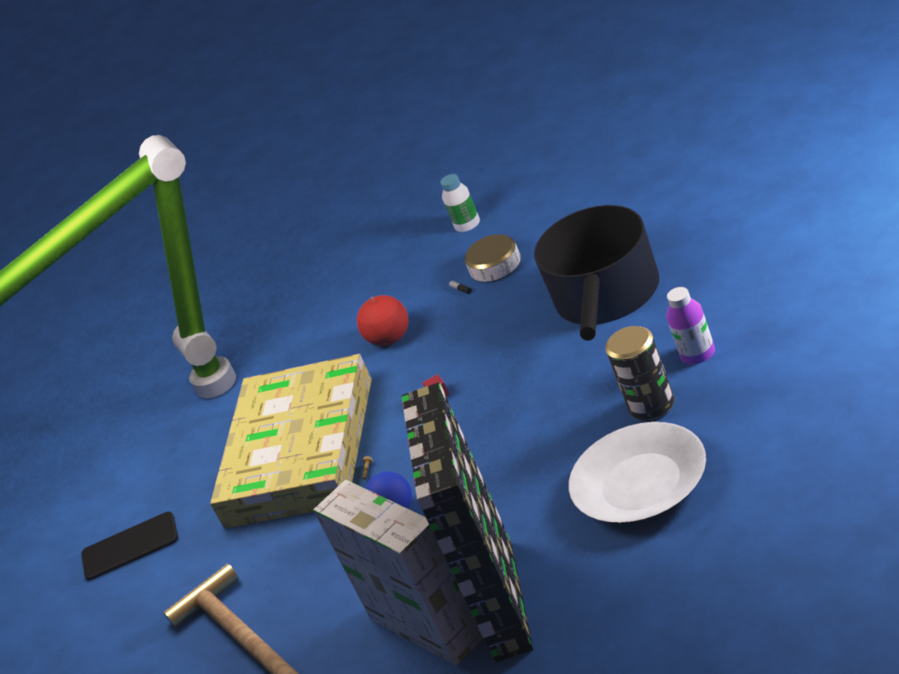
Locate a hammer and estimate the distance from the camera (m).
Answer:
[226, 618], 2.624 m

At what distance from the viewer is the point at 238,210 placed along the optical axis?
350.6 centimetres

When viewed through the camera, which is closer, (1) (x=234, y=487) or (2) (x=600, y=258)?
(1) (x=234, y=487)

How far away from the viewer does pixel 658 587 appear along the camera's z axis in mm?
2436

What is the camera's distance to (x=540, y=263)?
2930 mm

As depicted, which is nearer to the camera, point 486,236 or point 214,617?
point 214,617

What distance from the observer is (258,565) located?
107.44 inches

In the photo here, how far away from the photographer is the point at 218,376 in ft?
10.041

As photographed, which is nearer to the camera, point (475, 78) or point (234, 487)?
point (234, 487)

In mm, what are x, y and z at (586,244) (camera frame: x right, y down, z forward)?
(211, -142, 2998)

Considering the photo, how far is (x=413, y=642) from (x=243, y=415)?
56.5cm

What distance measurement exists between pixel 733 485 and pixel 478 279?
0.691 m

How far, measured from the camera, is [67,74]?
165.47 inches

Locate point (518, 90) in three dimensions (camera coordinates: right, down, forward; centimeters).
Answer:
(12.3, -44.2, 350.3)

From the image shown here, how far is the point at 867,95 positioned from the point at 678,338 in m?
0.651

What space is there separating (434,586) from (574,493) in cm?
29.2

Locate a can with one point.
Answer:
(492,257)

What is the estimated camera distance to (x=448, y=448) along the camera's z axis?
2.315 metres

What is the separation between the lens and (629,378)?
263.9 centimetres
